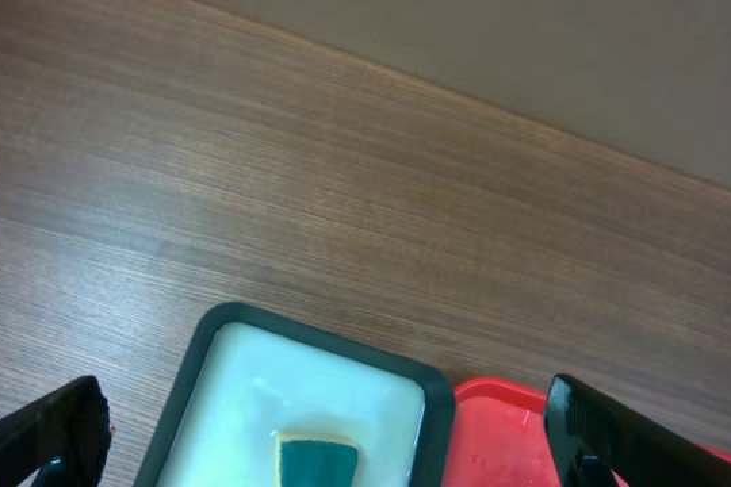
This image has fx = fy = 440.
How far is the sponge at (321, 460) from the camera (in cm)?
29.0
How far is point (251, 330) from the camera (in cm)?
33.8
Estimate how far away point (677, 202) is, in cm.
43.7
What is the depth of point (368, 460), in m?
0.319
